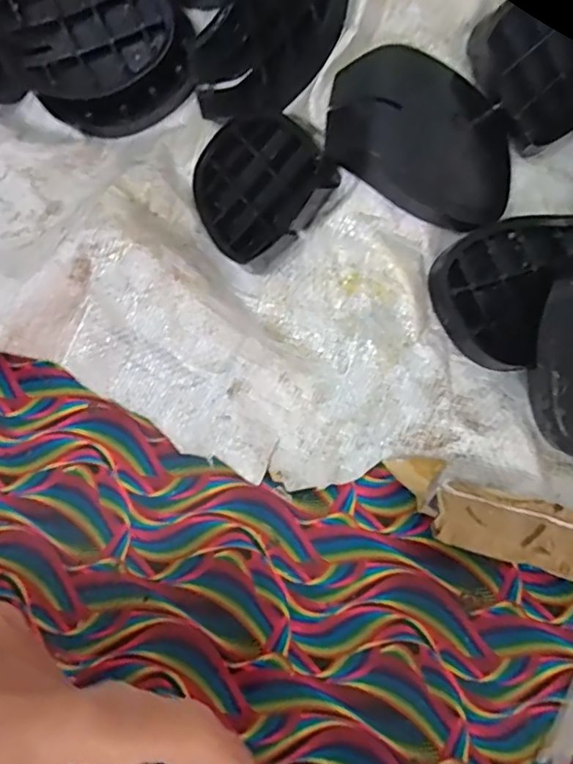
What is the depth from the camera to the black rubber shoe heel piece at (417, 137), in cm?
33.3
